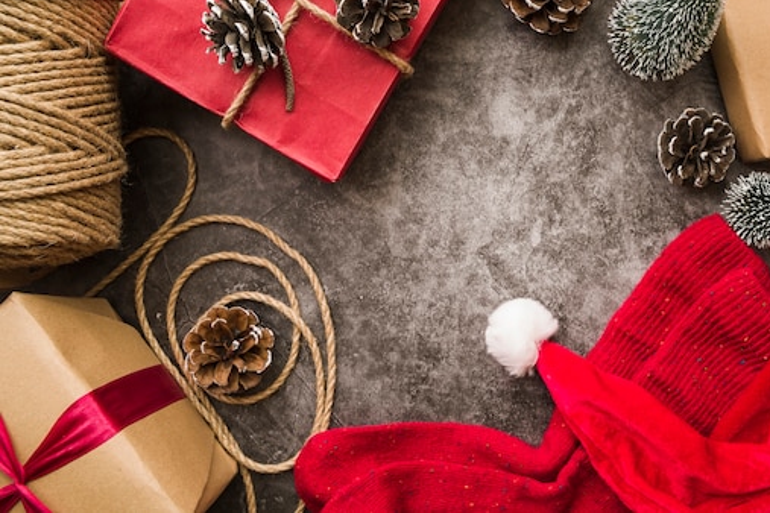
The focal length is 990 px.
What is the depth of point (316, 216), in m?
0.652
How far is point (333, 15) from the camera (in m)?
0.582
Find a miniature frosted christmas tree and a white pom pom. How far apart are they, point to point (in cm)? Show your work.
Miniature frosted christmas tree: at (670, 18), depth ≈ 58.8 cm
White pom pom: at (518, 334), depth ≈ 62.1 cm
Offset across the image ≈ 21.3 cm
Depth offset = 62.1 - 58.8 = 3.3 cm
Straight-line distance = √(offset across the image² + depth offset²) = √(21.3² + 3.3²) = 21.6 cm
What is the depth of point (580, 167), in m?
0.657
